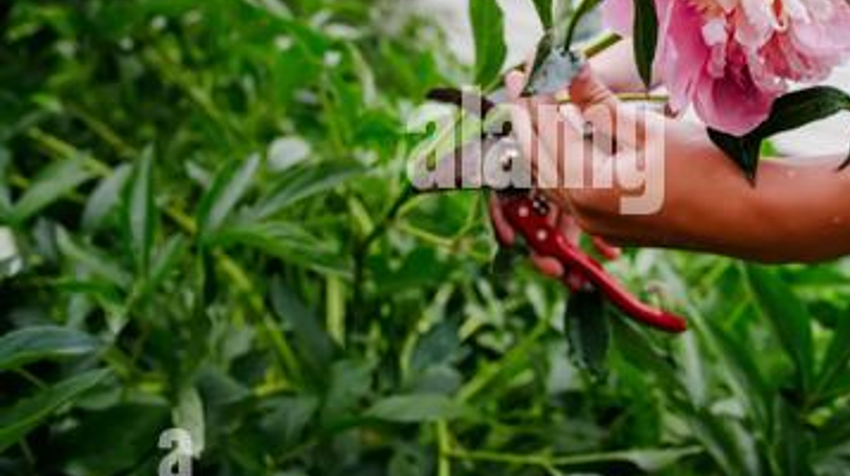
Which lies at the greater depth: pixel 508,229 or pixel 760,234? Answer in a sentence. Comparing how far pixel 508,229 and pixel 760,234 are from the camera, the farther is pixel 508,229.
Depth of the red shear handle seen at 579,260 from the viewer? Answer in a sentence. The camera is separated from the red shear handle seen at 579,260 by 86.6 centimetres.
Looking at this photo, what's the depth of the pruning shears? Answer in a sentence. In camera coordinates, the pruning shears has a depth of 86.9 centimetres.
Please compare pixel 32,293 and pixel 608,160 and say which is nearer to the camera. Answer in a sentence. When pixel 32,293 and pixel 608,160 are compared by distance to the camera, the closer is pixel 608,160.
Let me check the distance from the red shear handle seen at 579,260 to the pruning shears seen at 529,208. Answer in a sentence. A straight line from the red shear handle seen at 579,260 to the pruning shears seen at 529,208 would be 3.9 centimetres long.
